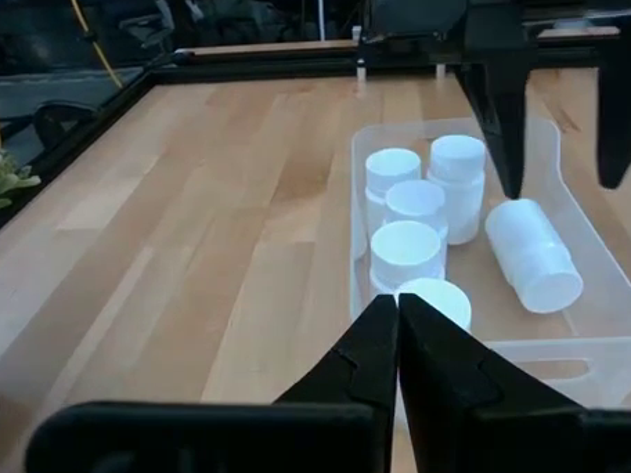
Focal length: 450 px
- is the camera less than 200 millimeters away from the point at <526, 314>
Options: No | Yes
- No
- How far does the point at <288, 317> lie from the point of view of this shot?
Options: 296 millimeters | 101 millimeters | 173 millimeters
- 296 millimeters
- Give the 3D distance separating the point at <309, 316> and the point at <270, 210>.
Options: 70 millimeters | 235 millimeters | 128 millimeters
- 128 millimeters
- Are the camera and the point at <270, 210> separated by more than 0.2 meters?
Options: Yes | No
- Yes
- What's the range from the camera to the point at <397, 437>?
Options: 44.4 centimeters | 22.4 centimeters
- 22.4 centimeters
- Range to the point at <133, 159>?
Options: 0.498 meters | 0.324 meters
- 0.498 meters
